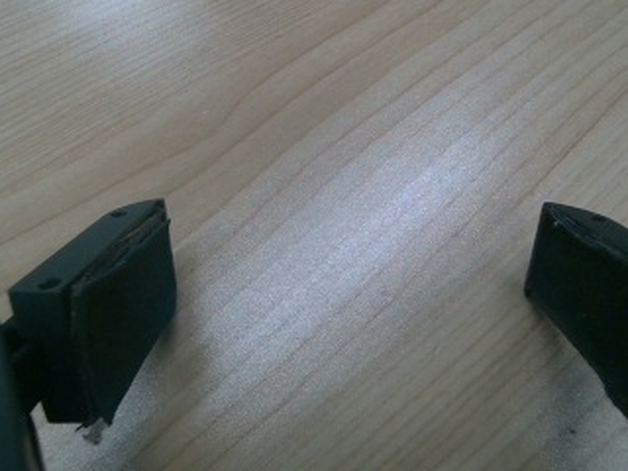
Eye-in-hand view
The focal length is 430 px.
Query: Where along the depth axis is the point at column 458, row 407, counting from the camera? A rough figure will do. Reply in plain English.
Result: The depth of the point at column 458, row 407 is 9 centimeters.
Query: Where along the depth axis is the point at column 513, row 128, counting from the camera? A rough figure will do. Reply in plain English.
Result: The depth of the point at column 513, row 128 is 12 centimeters.
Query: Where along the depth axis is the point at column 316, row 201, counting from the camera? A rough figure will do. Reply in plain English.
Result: The depth of the point at column 316, row 201 is 11 centimeters.
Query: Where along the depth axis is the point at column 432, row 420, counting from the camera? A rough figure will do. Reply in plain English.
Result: The depth of the point at column 432, row 420 is 9 centimeters.
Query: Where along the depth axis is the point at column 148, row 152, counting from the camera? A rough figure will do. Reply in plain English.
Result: The depth of the point at column 148, row 152 is 12 centimeters.
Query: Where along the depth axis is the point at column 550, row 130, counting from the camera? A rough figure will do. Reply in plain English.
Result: The depth of the point at column 550, row 130 is 12 centimeters.
